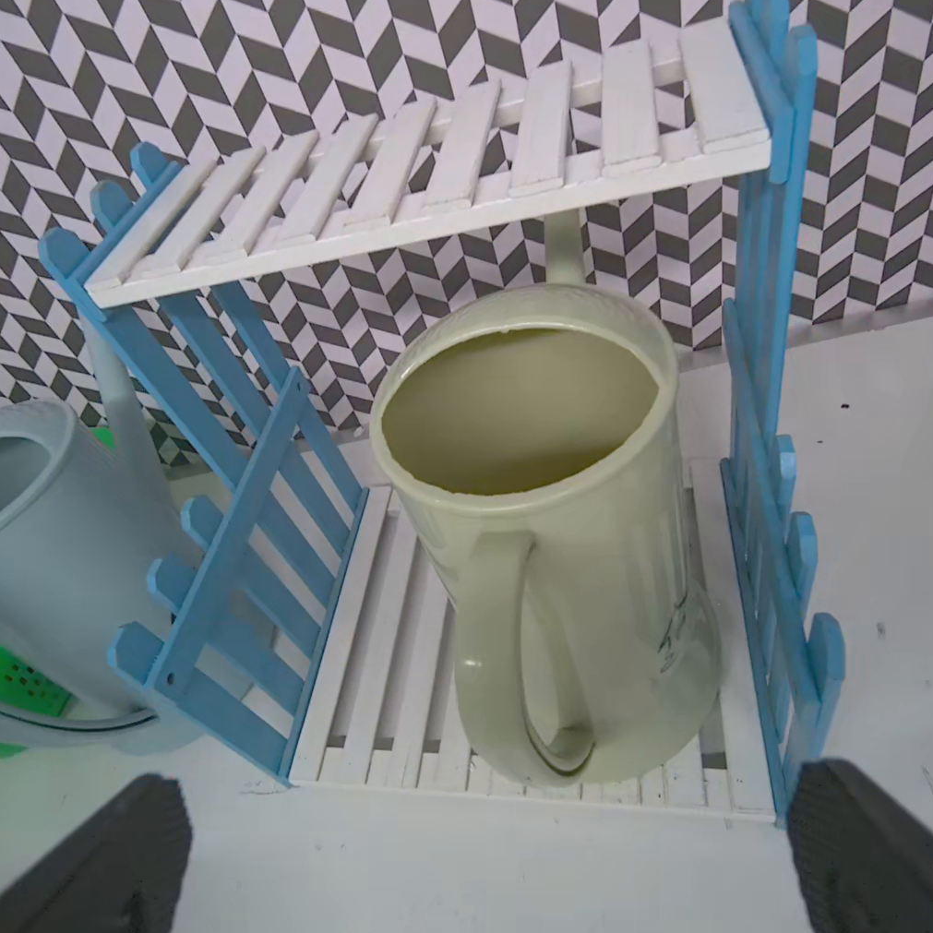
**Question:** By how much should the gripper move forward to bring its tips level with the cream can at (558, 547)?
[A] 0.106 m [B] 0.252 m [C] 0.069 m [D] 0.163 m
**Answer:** A

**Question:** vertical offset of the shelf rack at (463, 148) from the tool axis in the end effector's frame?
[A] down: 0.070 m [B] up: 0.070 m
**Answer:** B

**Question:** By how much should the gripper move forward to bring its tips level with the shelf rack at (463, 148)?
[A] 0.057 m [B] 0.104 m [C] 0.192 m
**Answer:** C

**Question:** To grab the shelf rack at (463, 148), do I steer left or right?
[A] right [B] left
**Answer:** A

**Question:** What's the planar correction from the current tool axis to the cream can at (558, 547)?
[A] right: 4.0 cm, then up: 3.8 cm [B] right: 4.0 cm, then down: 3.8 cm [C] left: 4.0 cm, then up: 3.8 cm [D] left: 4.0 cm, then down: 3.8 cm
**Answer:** B

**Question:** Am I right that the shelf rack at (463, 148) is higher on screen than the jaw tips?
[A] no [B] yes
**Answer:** B

